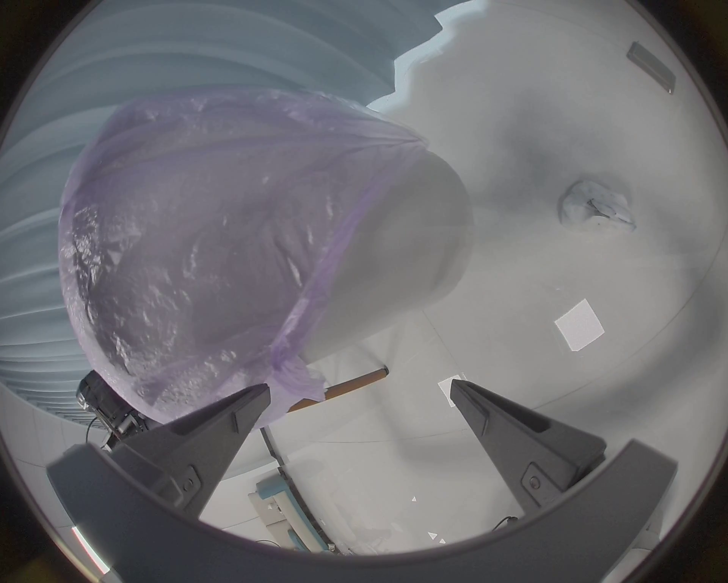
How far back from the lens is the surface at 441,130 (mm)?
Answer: Looks like 335 mm.
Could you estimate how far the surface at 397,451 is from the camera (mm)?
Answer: Roughly 530 mm.
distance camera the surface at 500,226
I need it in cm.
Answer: Close to 29.4 cm.
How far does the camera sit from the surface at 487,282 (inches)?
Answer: Maybe 13.0 in.
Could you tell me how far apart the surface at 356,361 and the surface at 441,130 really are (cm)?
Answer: Roughly 72.6 cm in a straight line.
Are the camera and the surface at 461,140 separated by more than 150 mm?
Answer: yes
